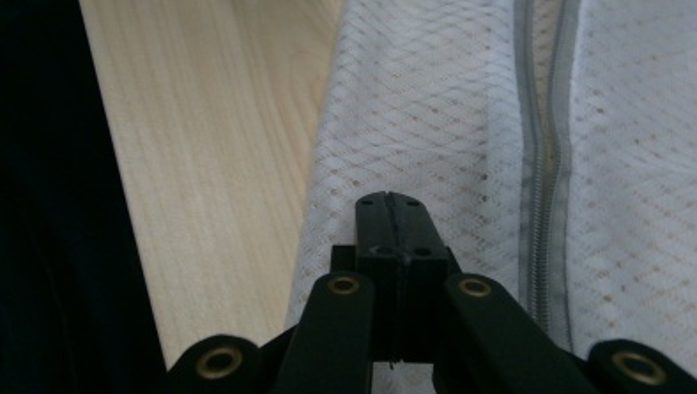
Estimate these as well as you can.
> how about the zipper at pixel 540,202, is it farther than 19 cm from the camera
nope
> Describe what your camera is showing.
My black gripper, with its fingers closed, is over a white mesh fabric item with a grey zipper, lying on a light wood-grain surface with something dark at the left.
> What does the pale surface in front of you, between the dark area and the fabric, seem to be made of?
It seems to be made of wood or a wood-look laminate.
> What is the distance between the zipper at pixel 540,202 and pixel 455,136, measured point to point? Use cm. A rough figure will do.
3
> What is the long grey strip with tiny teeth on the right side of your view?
It is a zipper.
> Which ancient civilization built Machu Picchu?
The Inca
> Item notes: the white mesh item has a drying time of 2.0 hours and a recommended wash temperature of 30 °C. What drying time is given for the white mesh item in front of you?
Its drying time is given as 2.0 hours.
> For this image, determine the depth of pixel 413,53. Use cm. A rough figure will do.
14
